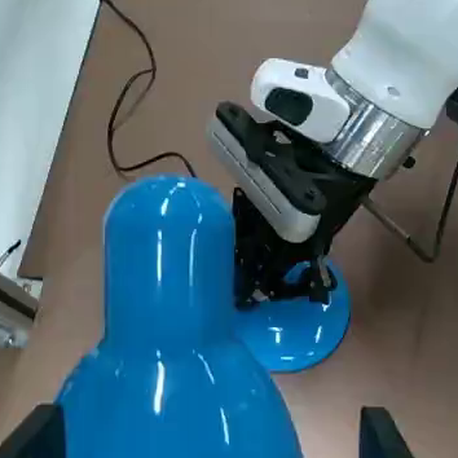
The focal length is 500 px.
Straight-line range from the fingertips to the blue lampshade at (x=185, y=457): 1.8 cm.
